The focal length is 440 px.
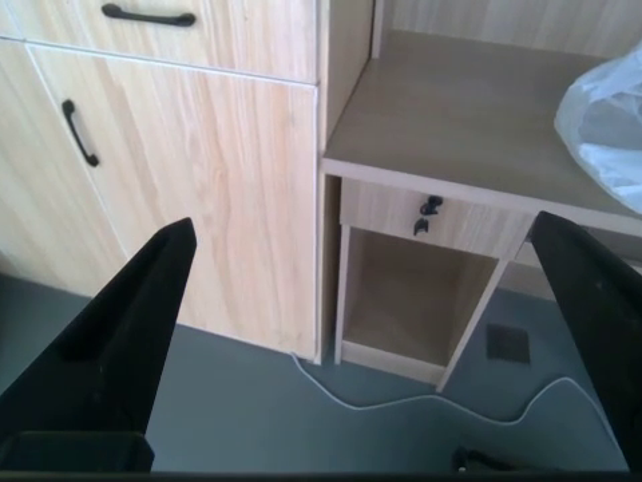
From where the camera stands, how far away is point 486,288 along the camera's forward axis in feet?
2.568

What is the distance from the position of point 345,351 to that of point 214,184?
587mm

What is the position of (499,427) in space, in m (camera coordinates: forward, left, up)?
(1.046, -0.436, -0.456)

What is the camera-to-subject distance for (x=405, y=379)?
111.9 cm

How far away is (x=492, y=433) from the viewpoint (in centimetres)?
103.8

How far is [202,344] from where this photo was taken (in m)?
1.174

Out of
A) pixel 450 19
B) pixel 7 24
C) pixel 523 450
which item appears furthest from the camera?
pixel 523 450

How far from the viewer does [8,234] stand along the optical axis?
3.433 feet

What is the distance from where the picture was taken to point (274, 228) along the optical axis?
0.776 meters

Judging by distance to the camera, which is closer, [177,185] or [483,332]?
[177,185]

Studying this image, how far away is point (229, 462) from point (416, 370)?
49.7 cm

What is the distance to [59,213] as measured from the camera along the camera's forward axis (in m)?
0.920

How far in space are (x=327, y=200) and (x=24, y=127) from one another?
54.5cm

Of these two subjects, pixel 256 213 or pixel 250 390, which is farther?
pixel 250 390

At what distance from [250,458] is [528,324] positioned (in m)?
0.825

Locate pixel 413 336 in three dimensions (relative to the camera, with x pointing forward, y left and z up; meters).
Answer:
(1.082, -0.233, -0.242)

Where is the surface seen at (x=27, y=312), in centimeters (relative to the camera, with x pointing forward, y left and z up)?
(120.8, 82.3, -20.2)

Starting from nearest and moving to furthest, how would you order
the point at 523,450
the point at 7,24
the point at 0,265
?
the point at 7,24 < the point at 523,450 < the point at 0,265

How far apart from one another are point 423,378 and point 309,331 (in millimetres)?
335

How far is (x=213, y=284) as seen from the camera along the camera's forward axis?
0.960 m

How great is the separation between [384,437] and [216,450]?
40.2 centimetres

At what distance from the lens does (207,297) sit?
3.288ft
